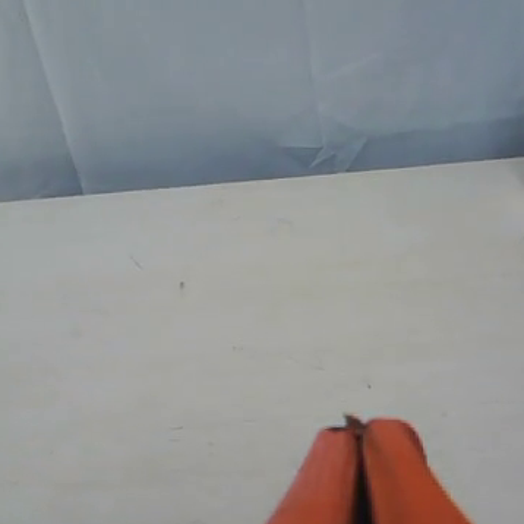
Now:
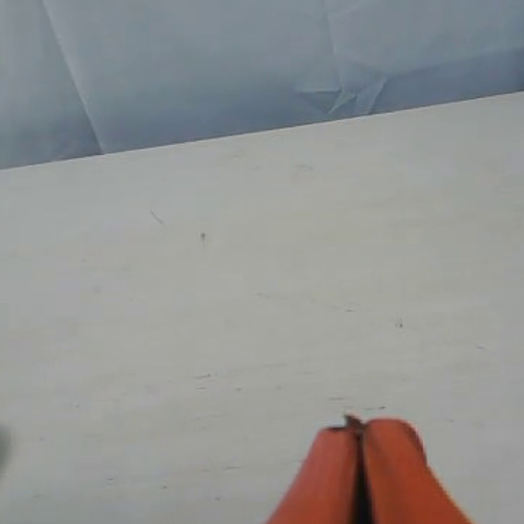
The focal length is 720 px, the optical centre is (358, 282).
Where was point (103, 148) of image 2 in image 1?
[85, 189]
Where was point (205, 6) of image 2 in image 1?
[197, 61]
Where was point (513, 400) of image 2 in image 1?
[472, 466]
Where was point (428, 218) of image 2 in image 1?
[399, 281]
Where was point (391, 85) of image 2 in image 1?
[370, 145]
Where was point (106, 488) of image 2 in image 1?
out of view
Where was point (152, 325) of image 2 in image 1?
[129, 373]
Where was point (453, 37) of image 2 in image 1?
[430, 105]
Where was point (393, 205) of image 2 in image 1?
[367, 265]
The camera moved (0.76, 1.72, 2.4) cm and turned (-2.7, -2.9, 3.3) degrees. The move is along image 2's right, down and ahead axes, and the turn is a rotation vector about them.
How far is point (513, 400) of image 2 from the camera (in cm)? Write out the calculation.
In image 1: (472, 466)
Lens distortion: small
Corrected for the turn = (472, 466) rotated by (2.7, 2.9, -3.3) degrees = (518, 424)
Parallax in y = 424 - 400 = 24 px
Pixels from centre = 424 - 282 = 142 px
Depth = (focal length × move down - pixels from centre × move ahead) / parallax = (720 × 1.72 - 142 × 2.4) / 24 = (1238.4 - 340.8) / 24 = 897.6 / 24 = 37.4 cm
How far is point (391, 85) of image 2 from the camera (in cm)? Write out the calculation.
In image 1: (370, 145)
Lens distortion: small
Corrected for the turn = (370, 145) rotated by (2.7, 2.9, -3.3) degrees = (398, 108)
Parallax in y = 108 - 85 = 23 px
Pixels from centre = 108 - 282 = -174 px
Depth = (focal length × move down - pixels from centre × move ahead) / parallax = (720 × 1.72 - (-174) × 2.4) / 23 = (1238.4 - (-417.6)) / 23 = 1656 / 23 = 72.0 cm
